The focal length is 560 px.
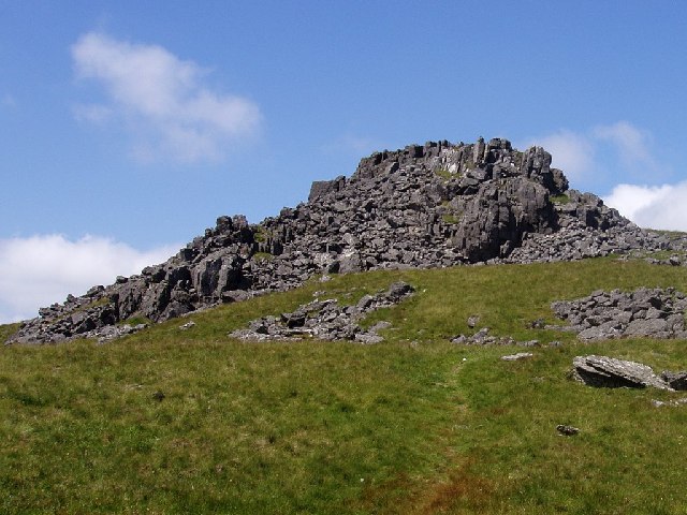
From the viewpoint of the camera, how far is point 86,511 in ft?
61.5

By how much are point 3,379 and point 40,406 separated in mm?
3395

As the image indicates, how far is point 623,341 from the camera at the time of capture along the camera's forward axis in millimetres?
37719

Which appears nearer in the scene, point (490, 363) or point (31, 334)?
point (490, 363)

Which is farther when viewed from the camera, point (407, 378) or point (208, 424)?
point (407, 378)

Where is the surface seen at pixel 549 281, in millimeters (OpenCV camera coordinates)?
(21928, 2576, 60000)

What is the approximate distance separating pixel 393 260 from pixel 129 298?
35.1 metres

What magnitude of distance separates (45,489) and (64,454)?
2382mm

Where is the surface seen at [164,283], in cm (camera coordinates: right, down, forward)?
(-2246, 331, 7069)

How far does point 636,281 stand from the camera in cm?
5641

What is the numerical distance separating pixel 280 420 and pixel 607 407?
1597 cm

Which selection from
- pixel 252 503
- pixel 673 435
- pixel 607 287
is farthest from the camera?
pixel 607 287

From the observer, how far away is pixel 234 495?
815 inches

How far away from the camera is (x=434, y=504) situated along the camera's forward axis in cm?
2077

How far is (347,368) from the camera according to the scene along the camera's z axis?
34000 millimetres

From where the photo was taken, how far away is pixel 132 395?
27516 mm

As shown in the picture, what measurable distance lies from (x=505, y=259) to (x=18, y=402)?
6309 cm

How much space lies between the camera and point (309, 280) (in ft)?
242

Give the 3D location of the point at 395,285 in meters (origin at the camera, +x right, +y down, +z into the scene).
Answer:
(5.59, 3.06, 60.44)

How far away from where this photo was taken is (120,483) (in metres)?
20.5

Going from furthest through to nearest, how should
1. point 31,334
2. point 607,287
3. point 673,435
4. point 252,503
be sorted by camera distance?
point 31,334 > point 607,287 > point 673,435 > point 252,503

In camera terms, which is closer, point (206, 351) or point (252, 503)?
point (252, 503)

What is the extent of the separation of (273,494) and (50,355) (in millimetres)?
19411
